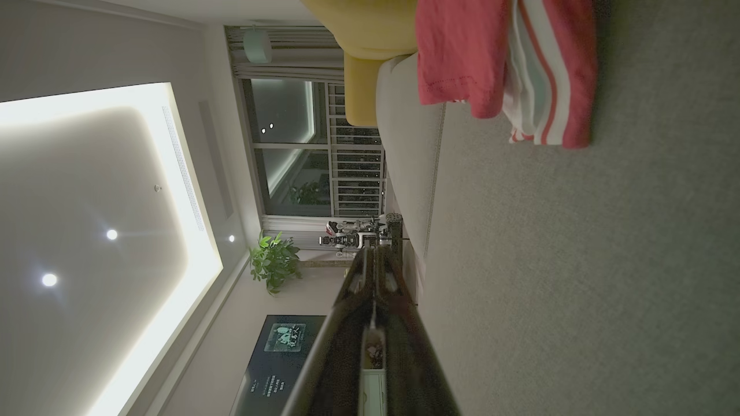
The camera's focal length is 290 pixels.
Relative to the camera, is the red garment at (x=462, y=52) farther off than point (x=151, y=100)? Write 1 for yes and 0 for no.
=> 0
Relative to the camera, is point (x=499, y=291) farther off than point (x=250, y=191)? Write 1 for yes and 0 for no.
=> 0
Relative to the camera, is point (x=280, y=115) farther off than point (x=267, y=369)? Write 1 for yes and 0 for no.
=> 1
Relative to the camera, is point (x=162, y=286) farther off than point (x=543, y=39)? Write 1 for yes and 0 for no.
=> 1
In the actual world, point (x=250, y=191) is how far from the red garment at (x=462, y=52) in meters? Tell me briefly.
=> Roughly 4.41 m.
